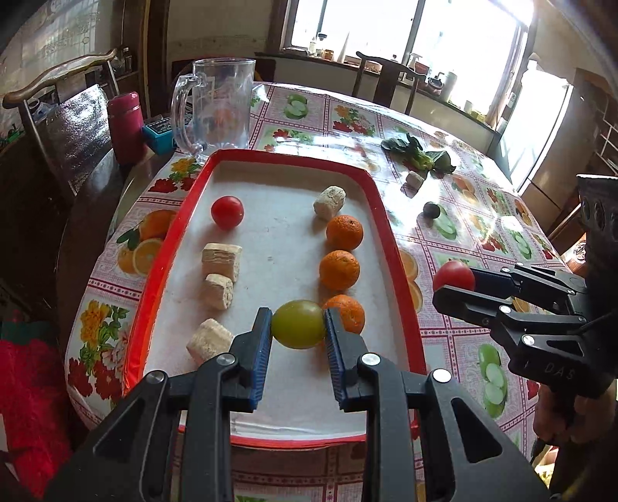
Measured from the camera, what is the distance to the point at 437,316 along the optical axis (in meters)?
0.20

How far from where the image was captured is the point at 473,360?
17.6 cm

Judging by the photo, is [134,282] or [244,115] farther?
[244,115]

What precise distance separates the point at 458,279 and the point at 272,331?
0.12m

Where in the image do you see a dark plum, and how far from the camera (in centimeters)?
(431, 209), 29.8 centimeters

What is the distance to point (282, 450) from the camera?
0.10 meters

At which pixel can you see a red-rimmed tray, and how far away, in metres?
(382, 218), 0.248 metres

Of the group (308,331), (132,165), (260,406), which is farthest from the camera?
(132,165)

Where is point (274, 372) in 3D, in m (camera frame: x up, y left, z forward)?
(-0.085, 0.016, 0.154)

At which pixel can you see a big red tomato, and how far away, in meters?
(453, 275), 0.129 meters

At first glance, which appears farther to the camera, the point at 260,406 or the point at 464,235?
the point at 464,235

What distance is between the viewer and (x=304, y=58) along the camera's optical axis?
45.91 inches

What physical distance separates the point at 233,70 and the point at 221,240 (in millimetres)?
200

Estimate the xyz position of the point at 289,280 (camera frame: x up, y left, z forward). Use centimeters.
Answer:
(-2.4, 0.7, 20.6)

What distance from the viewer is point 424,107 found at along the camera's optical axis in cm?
125.3

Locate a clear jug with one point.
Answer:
[216,108]

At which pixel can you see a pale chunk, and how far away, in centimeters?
(414,180), 34.1 centimeters

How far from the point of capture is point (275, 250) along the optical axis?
225 millimetres

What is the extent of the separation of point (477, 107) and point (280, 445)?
213.4 centimetres

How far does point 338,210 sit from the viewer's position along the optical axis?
0.844ft

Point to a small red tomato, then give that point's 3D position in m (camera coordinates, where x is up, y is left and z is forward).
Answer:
(226, 211), at (0.039, 0.065, 0.214)

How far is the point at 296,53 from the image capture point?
1154 millimetres

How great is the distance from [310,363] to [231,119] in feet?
0.95
